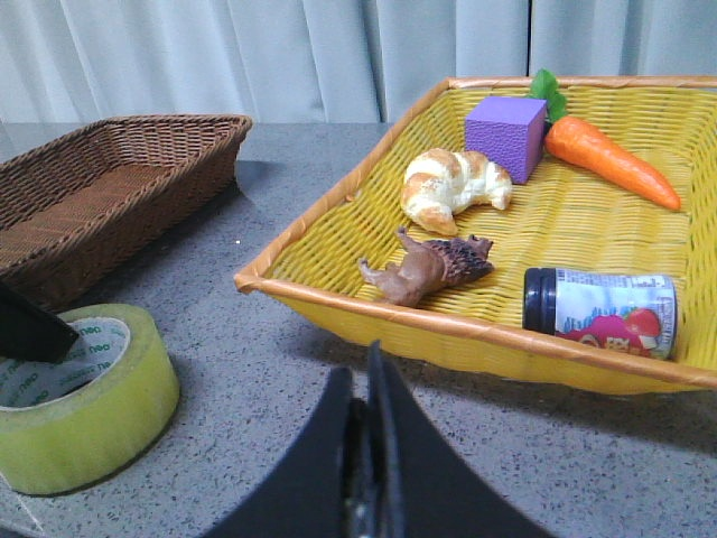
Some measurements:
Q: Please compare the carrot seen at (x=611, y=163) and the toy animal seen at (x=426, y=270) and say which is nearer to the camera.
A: The toy animal
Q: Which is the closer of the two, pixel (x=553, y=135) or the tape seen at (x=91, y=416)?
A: The tape seen at (x=91, y=416)
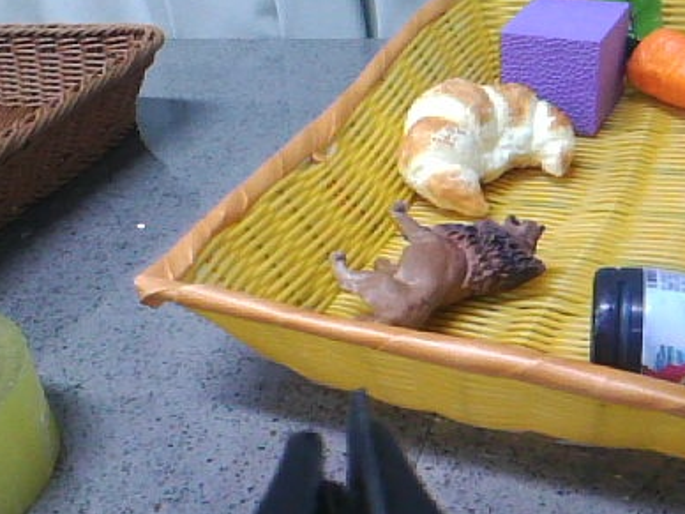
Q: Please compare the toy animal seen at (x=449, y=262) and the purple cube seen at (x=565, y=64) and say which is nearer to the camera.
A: The toy animal
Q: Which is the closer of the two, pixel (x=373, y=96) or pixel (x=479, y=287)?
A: Pixel (x=479, y=287)
